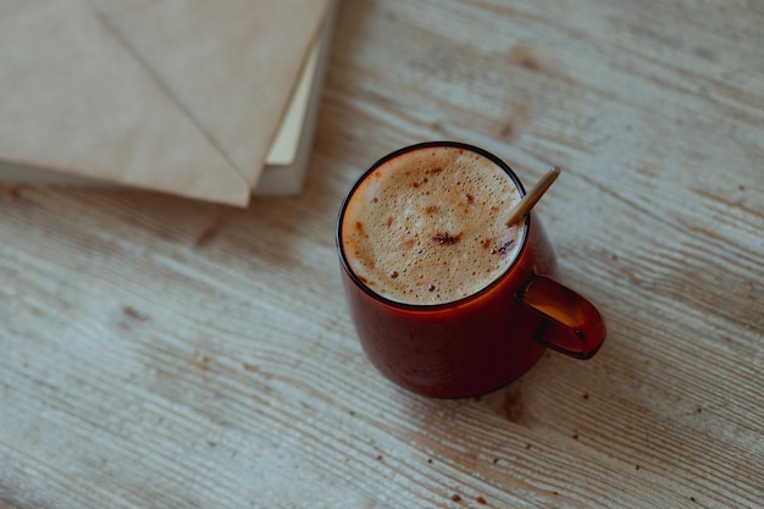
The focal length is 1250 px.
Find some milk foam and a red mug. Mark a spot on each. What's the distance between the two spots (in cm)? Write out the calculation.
Milk foam: pixel (432, 225), depth ≈ 54.9 cm
Red mug: pixel (472, 320), depth ≈ 53.5 cm
Gap across the image ≈ 4.4 cm
Depth gap = 54.9 − 53.5 = 1.4 cm
Total distance = √(gap across the image² + depth gap²) = √(4.4² + 1.4²) = 4.6 cm
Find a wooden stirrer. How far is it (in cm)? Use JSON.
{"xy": [533, 195], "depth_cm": 52.5}
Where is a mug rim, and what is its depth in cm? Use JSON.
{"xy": [396, 155], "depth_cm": 56.8}
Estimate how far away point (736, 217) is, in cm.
63.2
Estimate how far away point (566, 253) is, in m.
0.637
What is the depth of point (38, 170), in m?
0.692
